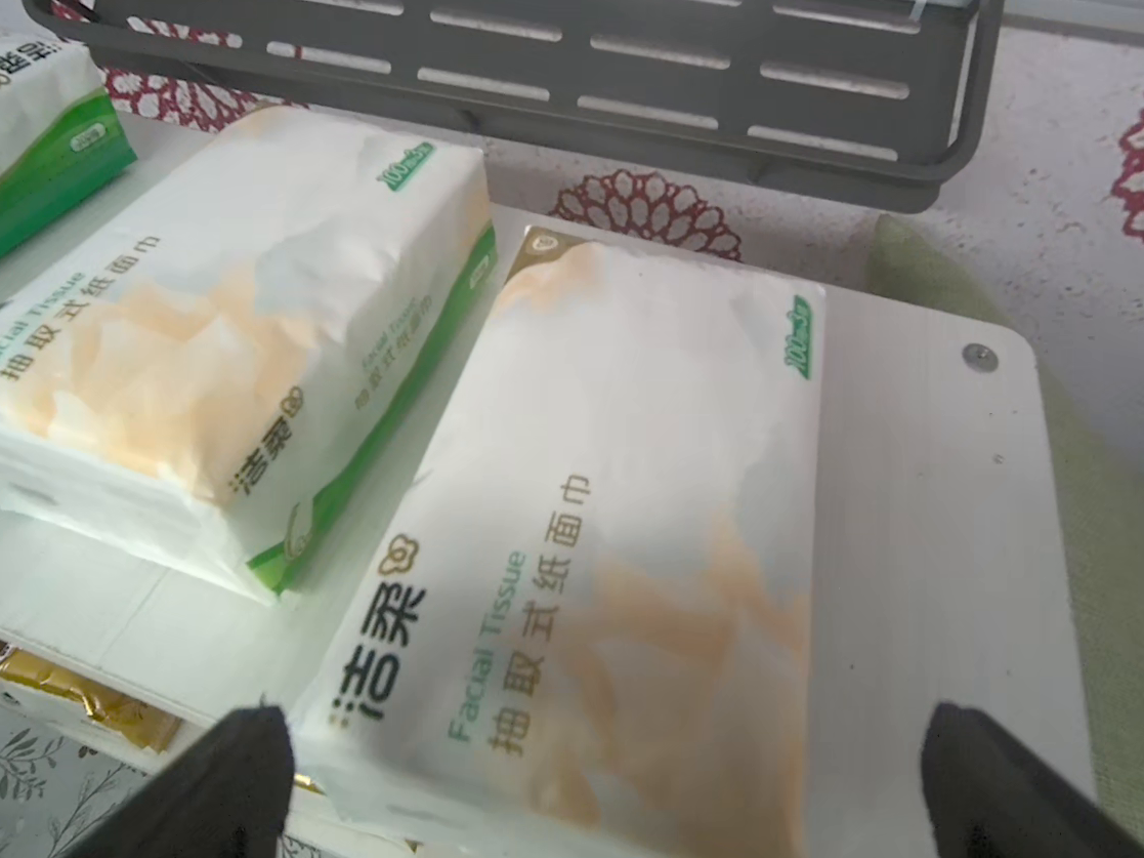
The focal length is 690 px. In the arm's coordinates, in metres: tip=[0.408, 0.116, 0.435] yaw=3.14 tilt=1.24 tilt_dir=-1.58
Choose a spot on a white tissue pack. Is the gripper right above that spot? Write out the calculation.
White tissue pack: at (173, 405)
Where the gripper would land: (605, 799)
Error right in the image ≈ -0.094 m
Error up in the image ≈ 0.068 m
Image right, in the arm's axes = (cos(yaw), sin(yaw)) = (cos(3.14), sin(3.14)) = (-1.000, 0.002)
Image up, in the arm's axes = (-sin(yaw), cos(yaw)) = (-0.002, -1.000)
Move = error right · image right + error up · image up = -0.094 · (-1.000, 0.002) + 0.068 · (-0.002, -1.000) = (0.094, -0.068) m
Goal = tip + move = (0.408, 0.116) + (0.094, -0.068) = (0.502, 0.048) m
Length of the move = √(0.094² + (-0.068)²) = 0.116 m
Lined up (within 0.02 m)? 0.116 ≥ 0.02, so no
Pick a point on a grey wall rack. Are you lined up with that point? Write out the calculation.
Grey wall rack: at (773, 84)
Where the gripper would land: (605, 799)
Error right in the image ≈ 0.086 m
Error up in the image ≈ 0.311 m
Image right, in the arm's axes = (cos(yaw), sin(yaw)) = (cos(3.14), sin(3.14)) = (-1.000, 0.002)
Image up, in the arm's axes = (-sin(yaw), cos(yaw)) = (-0.002, -1.000)
Move = error right · image right + error up · image up = 0.086 · (-1.000, 0.002) + 0.311 · (-0.002, -1.000) = (-0.087, -0.311) m
Goal = tip + move = (0.408, 0.116) + (-0.087, -0.311) = (0.321, -0.195) m
Length of the move = √((-0.087)² + (-0.311)²) = 0.323 m
Lined up (within 0.02 m)? 0.323 ≥ 0.02, so no
